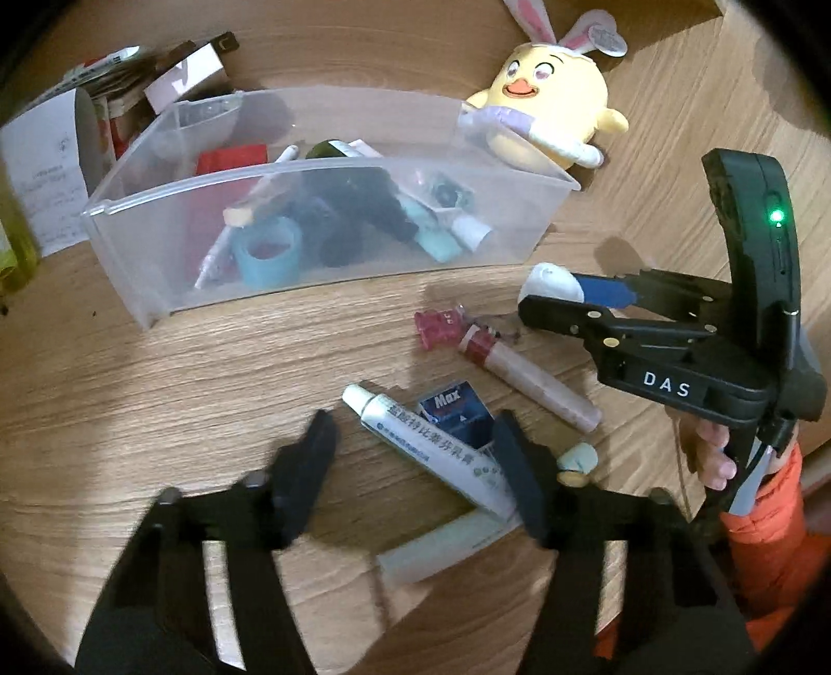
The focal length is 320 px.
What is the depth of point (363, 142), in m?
0.244
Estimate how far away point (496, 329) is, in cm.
17.8
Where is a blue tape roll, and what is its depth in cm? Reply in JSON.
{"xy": [267, 251], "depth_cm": 13.4}
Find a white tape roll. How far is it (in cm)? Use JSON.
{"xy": [552, 282], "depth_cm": 17.6}
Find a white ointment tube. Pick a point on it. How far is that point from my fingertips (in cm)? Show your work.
Where the fingertips would meet: pixel (414, 419), depth ≈ 13.1 cm
White ointment tube: pixel (415, 441), depth ≈ 11.3 cm
Forward = object depth - fingertip depth = 11.3 - 13.1 = -1.8 cm
Right of the fingertips ≈ 0.0 cm
Down from the fingertips ≈ 0.4 cm
Total distance = √(forward² + right² + down²) = √((-1.8)² + 0.0² + 0.4²) = 1.8 cm
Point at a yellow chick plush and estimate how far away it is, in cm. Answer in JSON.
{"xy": [555, 103], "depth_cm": 24.5}
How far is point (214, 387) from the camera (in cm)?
12.2
